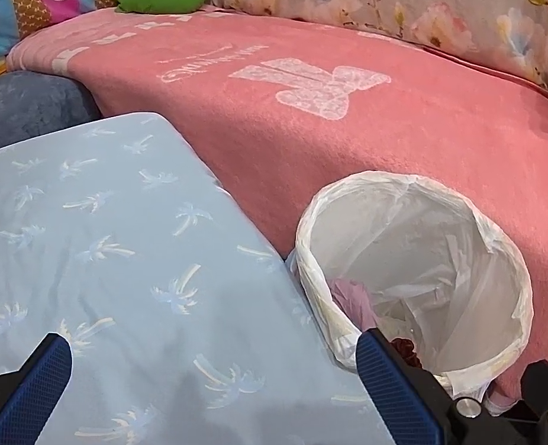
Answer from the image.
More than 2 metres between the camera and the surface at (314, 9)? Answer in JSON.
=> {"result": false}
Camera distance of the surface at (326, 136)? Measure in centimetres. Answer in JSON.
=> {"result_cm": 45.3}
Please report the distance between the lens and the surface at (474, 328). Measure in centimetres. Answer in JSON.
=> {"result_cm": 36.2}
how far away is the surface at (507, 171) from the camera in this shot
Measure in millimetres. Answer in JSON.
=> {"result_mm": 435}
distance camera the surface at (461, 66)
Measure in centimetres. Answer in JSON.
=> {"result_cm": 79.6}
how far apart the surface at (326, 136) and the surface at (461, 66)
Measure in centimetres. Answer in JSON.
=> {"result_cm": 62.3}
